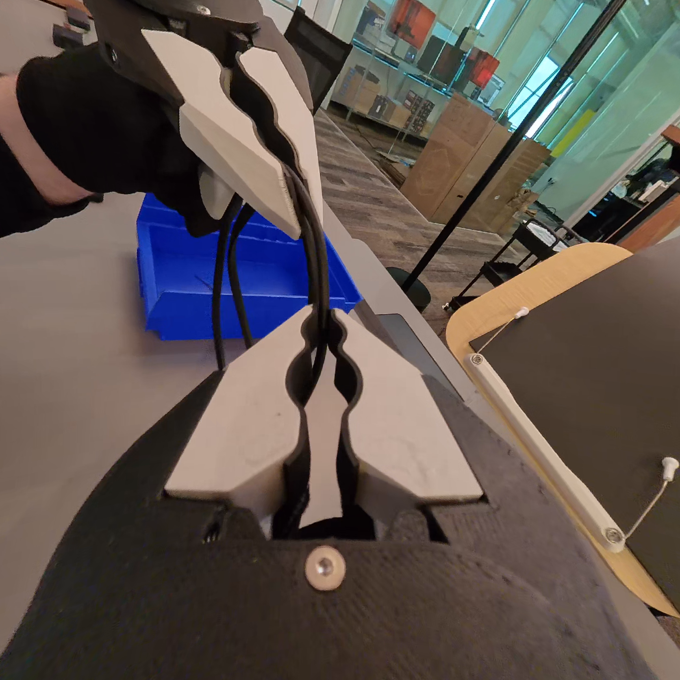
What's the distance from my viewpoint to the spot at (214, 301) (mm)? About 227 millimetres from the camera.
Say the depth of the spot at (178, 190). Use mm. Depth: 193 millimetres.
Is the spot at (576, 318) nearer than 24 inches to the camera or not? yes
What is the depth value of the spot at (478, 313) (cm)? Looks like 43.1 centimetres.
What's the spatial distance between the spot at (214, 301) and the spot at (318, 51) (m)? Around 1.623 metres.
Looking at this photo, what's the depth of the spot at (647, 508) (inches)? It's about 12.0 inches away.
